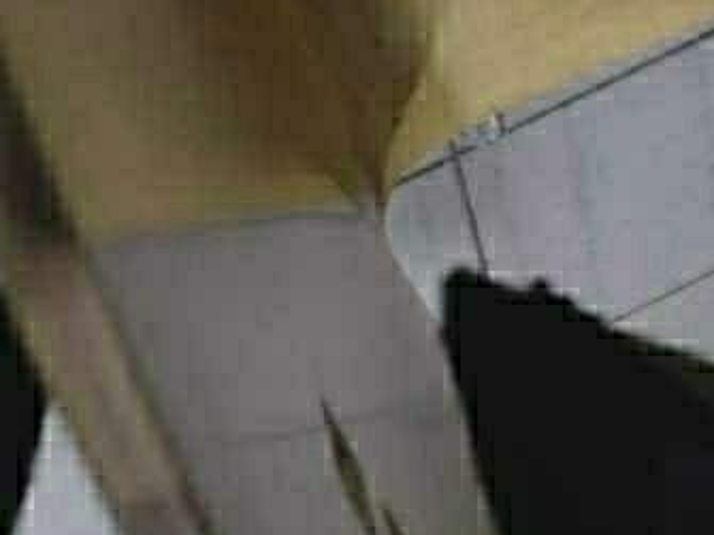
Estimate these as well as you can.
* **true distance the point at (589, 258) to the point at (84, 512) (meters):** 0.433
* **the point at (589, 258) camera range (meters):** 1.110
* **the point at (480, 205) / the point at (427, 263) distance (meters):** 0.059
* **3D distance between the point at (698, 122) and the point at (37, 512) (meters):** 0.580
* **depth to the point at (480, 205) (meters):** 1.044
